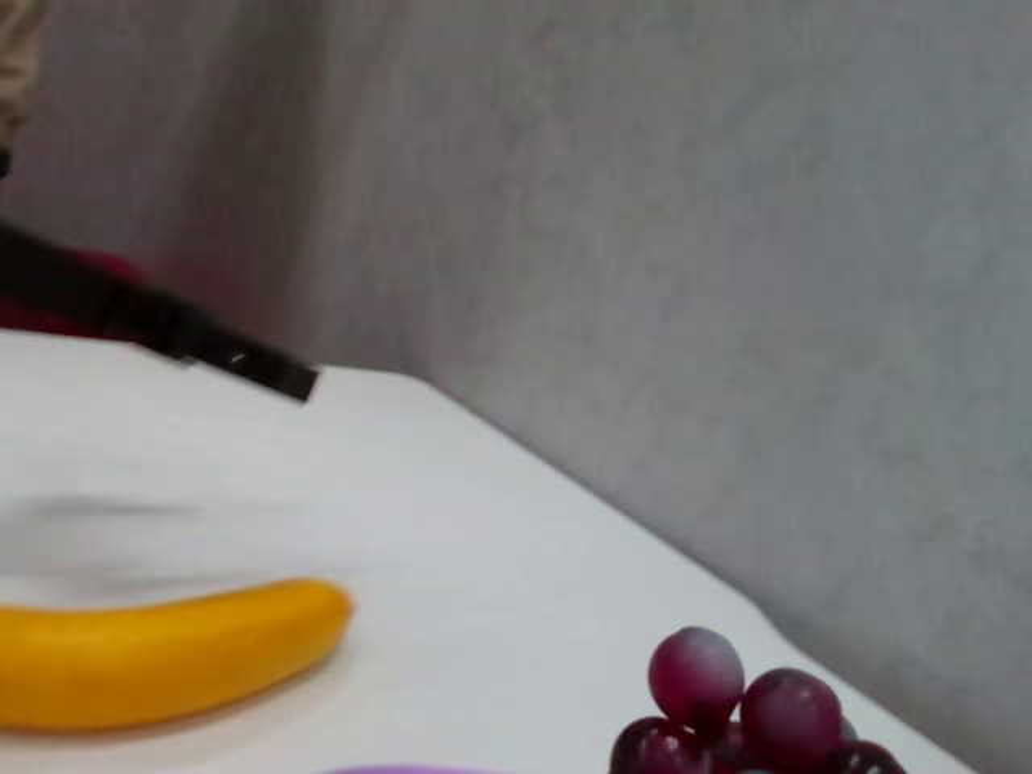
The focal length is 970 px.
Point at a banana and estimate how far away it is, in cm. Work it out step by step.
Pixel: (81, 669)
Edge pixels: (170, 604), (181, 716)
Apparent size = √((181 - 170)² + (716 - 604)²) = 113 px
Physical size ≈ 4.1 cm
Depth = focal length · physical size / apparent size = 970 · 4.1 / 113 = 35.2 cm
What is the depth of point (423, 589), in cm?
53.2
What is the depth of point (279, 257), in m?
1.22
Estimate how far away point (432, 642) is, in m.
0.48
